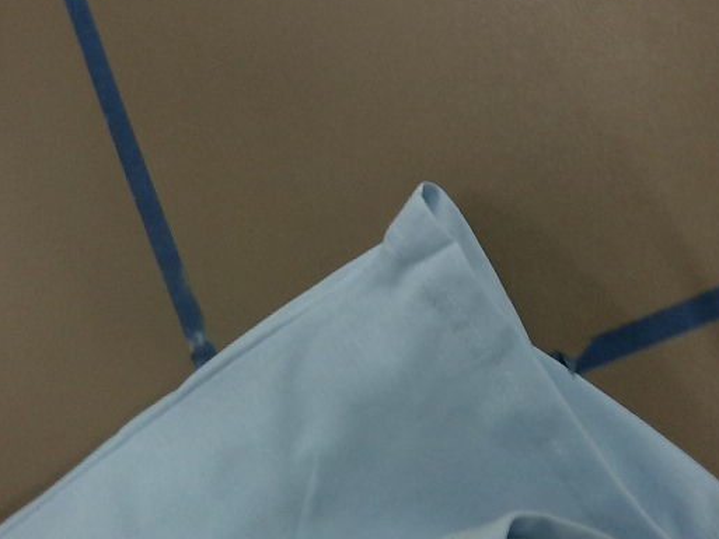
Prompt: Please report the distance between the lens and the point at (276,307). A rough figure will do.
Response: About 10 inches.

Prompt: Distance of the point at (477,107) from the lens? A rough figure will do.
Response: About 9 inches.

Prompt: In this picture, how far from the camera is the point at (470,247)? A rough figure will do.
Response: About 9 inches.

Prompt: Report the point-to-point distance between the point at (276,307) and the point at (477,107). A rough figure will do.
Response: About 4 inches.

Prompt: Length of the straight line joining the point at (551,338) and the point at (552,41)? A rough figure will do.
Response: About 4 inches.

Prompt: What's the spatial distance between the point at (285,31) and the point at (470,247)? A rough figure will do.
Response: About 5 inches.

